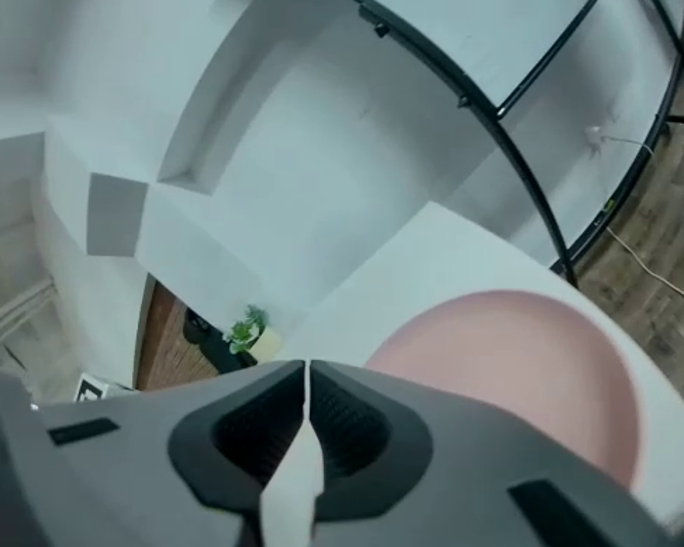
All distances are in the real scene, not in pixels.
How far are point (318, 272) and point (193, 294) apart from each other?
52.8 cm

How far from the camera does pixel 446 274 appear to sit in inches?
12.52

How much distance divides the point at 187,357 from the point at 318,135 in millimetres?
1746

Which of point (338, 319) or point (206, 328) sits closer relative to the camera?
point (338, 319)

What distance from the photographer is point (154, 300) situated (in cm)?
107.3

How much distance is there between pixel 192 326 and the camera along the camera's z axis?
0.836m

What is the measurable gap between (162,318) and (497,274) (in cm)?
171.3

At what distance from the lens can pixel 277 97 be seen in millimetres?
545

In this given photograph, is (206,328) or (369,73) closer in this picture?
(369,73)

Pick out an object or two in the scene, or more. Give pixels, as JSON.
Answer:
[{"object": "pink plate", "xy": [525, 369]}]

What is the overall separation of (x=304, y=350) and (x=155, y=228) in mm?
700

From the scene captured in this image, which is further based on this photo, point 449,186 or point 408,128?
point 449,186

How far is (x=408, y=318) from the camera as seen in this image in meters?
0.325

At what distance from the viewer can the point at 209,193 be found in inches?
28.05

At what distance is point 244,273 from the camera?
0.659 metres

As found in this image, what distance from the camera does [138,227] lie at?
60.6 cm

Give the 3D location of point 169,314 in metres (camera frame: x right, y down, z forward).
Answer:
(-1.114, 0.287, 1.121)

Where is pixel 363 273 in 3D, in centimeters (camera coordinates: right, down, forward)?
(5.9, 0.0, 58.1)
